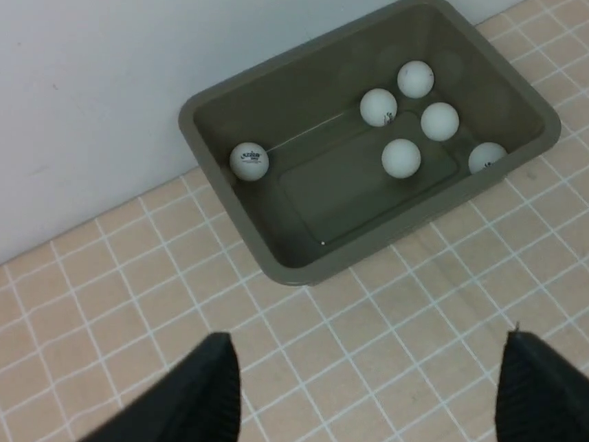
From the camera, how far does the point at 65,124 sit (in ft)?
1.853

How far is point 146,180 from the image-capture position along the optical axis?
672mm

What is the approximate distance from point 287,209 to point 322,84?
137mm

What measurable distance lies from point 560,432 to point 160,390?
0.057 metres

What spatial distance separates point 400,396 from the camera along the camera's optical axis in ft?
1.760

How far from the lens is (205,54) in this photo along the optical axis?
0.579 m

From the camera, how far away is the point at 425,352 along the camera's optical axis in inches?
21.74

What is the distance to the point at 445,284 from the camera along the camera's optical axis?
1.907ft

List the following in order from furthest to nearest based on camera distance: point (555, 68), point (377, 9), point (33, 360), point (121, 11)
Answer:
point (555, 68) → point (377, 9) → point (33, 360) → point (121, 11)

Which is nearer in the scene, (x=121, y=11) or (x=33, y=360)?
(x=121, y=11)

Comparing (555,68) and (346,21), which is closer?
(346,21)

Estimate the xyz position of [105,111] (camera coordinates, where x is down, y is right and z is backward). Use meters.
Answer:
(-0.098, -0.167, -0.575)

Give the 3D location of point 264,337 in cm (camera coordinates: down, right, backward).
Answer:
(10.8, -2.8, -58.0)

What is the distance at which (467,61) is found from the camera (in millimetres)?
621

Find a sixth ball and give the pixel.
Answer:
(487,157)

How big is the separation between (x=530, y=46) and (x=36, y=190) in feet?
1.824

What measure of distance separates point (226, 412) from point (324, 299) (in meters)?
0.491

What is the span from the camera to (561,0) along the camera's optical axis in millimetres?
741
